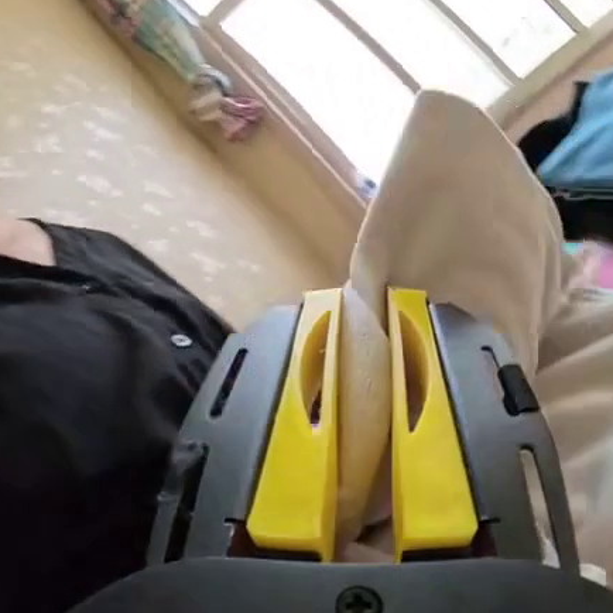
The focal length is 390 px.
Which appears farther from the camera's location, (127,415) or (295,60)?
(295,60)

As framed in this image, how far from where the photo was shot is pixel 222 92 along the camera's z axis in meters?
1.745

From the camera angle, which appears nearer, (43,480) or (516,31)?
(43,480)

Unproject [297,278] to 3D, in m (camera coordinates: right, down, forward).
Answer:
(-0.039, -0.116, 1.664)

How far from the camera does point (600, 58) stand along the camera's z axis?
125.4cm

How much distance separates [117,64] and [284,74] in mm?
883

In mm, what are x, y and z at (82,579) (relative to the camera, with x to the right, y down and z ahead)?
(-138, 160, 183)

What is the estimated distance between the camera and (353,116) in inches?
74.73

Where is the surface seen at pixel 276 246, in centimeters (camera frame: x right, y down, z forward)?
(-13.4, -26.1, 171.3)

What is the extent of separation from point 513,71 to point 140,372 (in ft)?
7.021

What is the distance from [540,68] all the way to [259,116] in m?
1.423

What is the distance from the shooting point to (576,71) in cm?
131.8

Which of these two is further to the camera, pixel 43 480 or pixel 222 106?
pixel 222 106

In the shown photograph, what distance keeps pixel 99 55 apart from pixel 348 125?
4.294 ft

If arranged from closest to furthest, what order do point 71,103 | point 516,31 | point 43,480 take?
point 43,480 < point 71,103 < point 516,31

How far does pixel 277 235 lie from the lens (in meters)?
1.808

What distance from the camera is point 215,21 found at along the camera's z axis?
6.455 feet

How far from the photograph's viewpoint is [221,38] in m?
1.955

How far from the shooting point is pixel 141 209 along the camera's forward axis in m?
1.111

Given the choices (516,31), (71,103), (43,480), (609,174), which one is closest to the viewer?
(43,480)

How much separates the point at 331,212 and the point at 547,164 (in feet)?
4.238

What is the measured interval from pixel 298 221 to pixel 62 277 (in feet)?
5.372

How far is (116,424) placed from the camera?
239 mm
